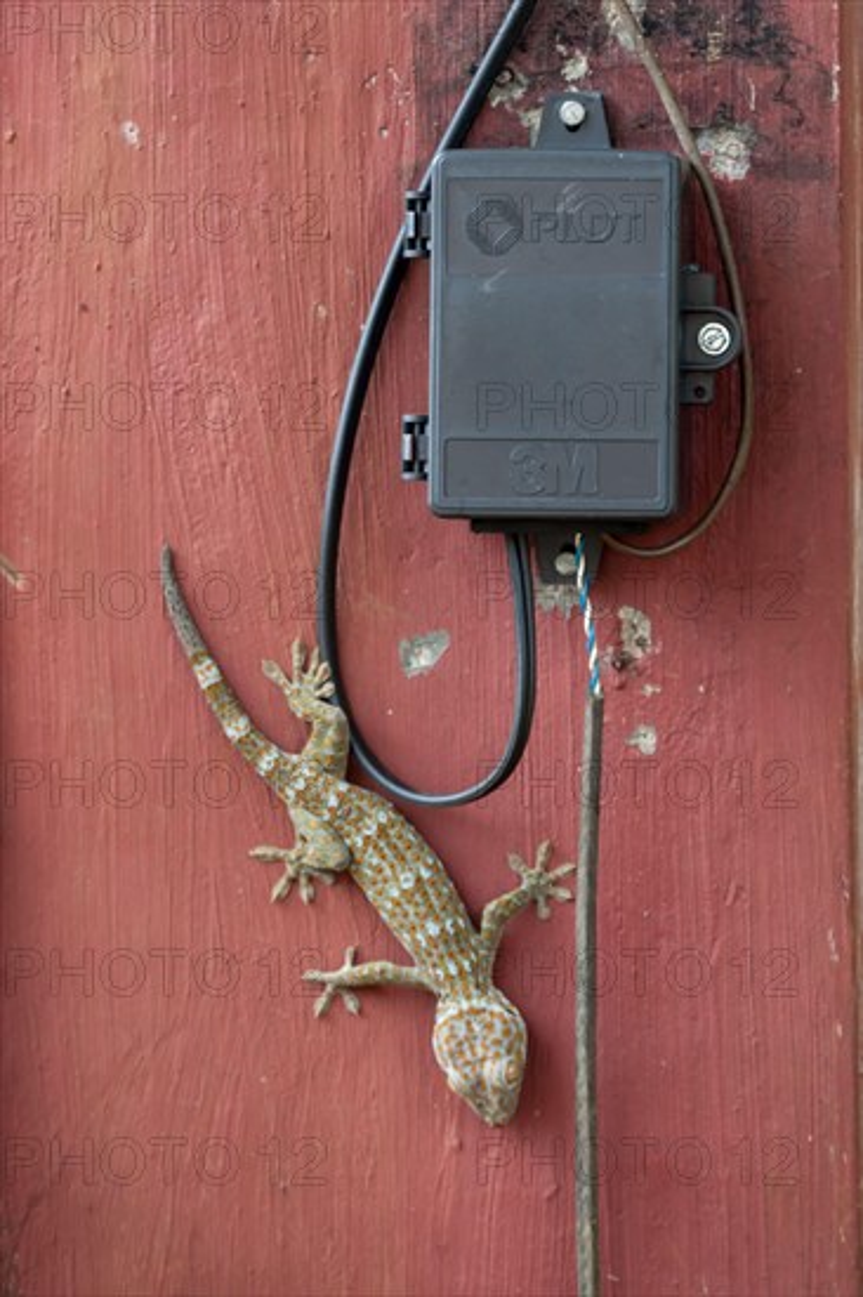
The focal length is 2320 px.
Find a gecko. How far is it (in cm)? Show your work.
Pixel: (383, 876)
Edge pixels: (166, 545), (519, 1093)
Size in pixels = sqrt((519 - 166)^2 + (1093 - 545)^2) = 652 px
Actual size ≈ 22.9 cm
Depth = focal length * actual size / size in pixels = 2320 * 22.9 / 652 = 81.5 cm
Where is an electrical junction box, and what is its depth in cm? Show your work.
Pixel: (560, 331)
Edge pixels: (550, 519), (569, 95)
Size in pixels = sqrt((569 - 550)^2 + (519 - 95)^2) = 424 px
Actual size ≈ 14.0 cm
Depth = focal length * actual size / size in pixels = 2320 * 14.0 / 424 = 76.6 cm
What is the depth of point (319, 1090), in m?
0.825
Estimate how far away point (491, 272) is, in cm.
76.8
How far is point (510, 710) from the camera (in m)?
0.824
